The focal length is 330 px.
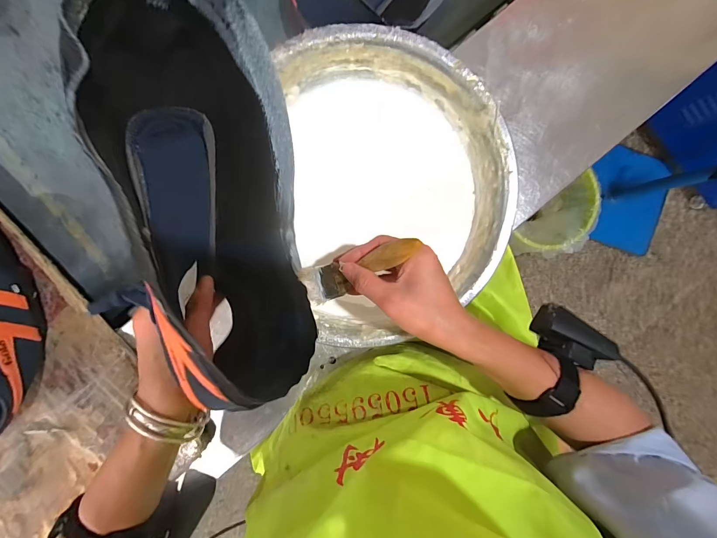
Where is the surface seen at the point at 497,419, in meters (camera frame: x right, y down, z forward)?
(0.132, 0.144, 0.312)

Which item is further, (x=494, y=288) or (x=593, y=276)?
(x=593, y=276)

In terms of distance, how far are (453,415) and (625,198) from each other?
1386 millimetres

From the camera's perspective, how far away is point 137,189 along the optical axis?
16.9 centimetres

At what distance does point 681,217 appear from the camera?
1.148 m

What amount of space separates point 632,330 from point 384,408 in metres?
1.234

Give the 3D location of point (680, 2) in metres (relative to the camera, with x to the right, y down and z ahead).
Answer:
(0.467, -0.386, 0.472)

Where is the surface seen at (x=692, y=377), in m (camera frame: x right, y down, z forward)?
(1.135, 0.367, 1.108)

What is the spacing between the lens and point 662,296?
1.139 metres

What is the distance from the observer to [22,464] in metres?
0.424

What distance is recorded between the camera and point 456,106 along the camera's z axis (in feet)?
1.222

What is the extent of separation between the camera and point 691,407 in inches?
43.54

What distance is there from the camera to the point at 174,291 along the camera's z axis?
0.220 m

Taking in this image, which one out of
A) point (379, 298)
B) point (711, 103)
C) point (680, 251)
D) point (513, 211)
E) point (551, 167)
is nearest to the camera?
point (379, 298)

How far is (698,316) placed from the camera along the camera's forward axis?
3.657ft

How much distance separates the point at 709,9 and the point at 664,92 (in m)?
0.131

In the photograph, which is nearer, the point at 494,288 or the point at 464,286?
the point at 464,286

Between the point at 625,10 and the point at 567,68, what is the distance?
15.8 cm

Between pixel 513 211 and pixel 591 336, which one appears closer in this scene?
pixel 591 336

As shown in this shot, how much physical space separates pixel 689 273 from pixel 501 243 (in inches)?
49.21

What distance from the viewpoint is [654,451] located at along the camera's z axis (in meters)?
0.265

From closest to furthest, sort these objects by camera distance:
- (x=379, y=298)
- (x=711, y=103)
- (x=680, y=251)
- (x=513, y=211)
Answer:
1. (x=379, y=298)
2. (x=513, y=211)
3. (x=711, y=103)
4. (x=680, y=251)

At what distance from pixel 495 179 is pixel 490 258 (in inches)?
3.53
